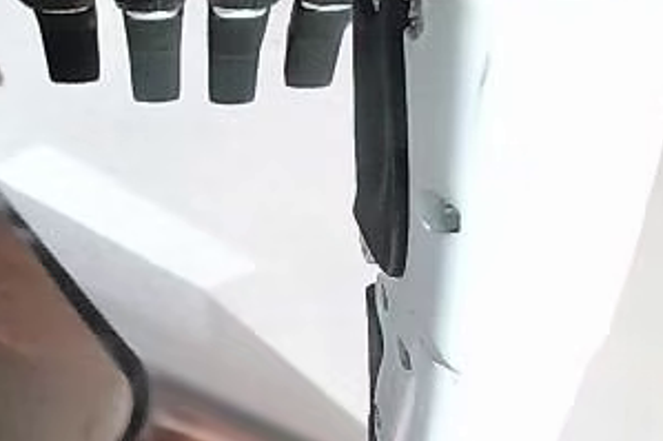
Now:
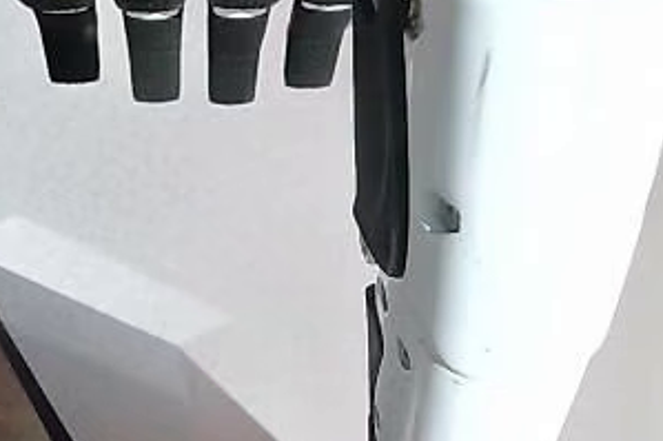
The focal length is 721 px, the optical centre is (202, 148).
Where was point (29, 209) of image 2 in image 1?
[60, 138]
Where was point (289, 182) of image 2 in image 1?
[321, 131]
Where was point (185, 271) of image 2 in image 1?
[213, 214]
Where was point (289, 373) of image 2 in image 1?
[312, 326]
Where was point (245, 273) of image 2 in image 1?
[273, 221]
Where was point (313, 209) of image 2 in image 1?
[344, 160]
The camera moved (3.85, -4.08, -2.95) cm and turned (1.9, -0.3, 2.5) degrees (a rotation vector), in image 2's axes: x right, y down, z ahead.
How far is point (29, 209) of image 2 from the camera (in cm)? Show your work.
Match in image 1: (60, 138)
Lens distortion: small
With the camera's turn undone = (60, 138) rotated by (-1.9, 0.3, -2.5) degrees = (64, 168)
Parallax in y = 168 - 209 = -41 px
Pixels from centre = 168 - 148 = 20 px
Depth = (focal length · move down - pixels from centre · move ahead) / parallax = (721 · (-4.08) - 20 · (-2.95)) / (-41) = (-2941.68 - (-59)) / (-41) = -2882.68 / (-41) = 70.3 cm
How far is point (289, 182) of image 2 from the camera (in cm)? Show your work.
Match in image 1: (321, 131)
Lens distortion: small
With the camera's turn undone = (321, 131) rotated by (-1.9, 0.3, -2.5) degrees = (325, 150)
Parallax in x = 325 - 289 = 36 px
Pixels from centre = 325 - 202 = 123 px
Depth = (focal length · move right - pixels from centre · move ahead) / parallax = (721 · 3.85 - 123 · (-2.95)) / 36 = (2775.85 - (-362.85)) / 36 = 3138.7 / 36 = 87.2 cm
